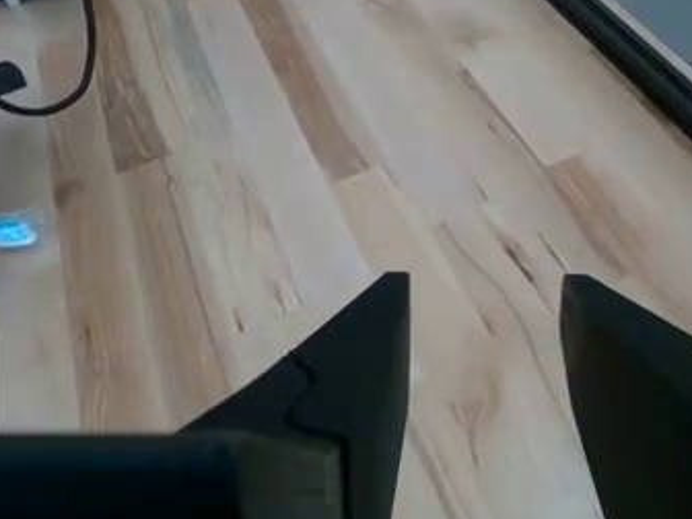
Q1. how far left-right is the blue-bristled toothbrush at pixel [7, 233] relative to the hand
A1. Left 279 mm.

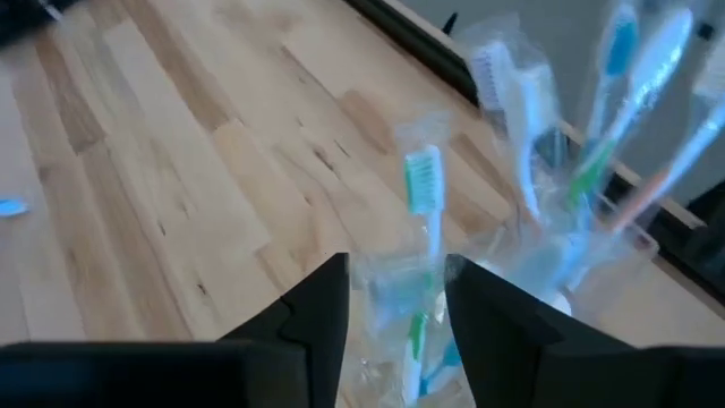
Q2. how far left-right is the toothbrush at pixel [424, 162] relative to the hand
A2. Right 15 mm.

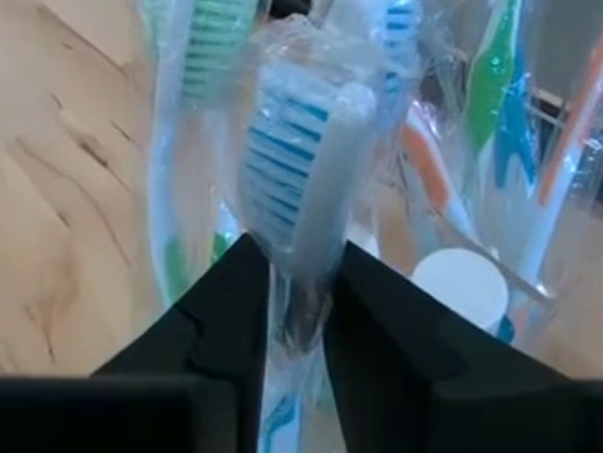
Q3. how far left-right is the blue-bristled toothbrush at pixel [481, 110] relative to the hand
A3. Right 66 mm.

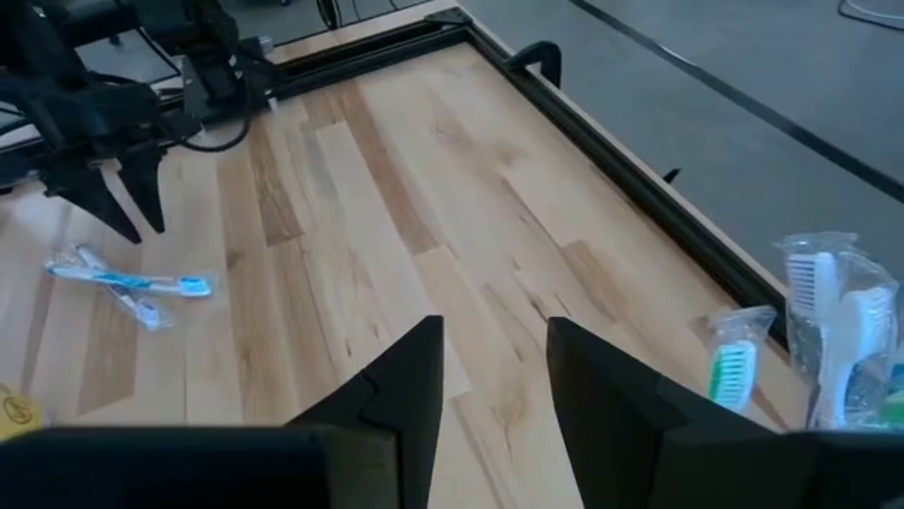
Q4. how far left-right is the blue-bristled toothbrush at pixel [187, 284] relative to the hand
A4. Left 269 mm.

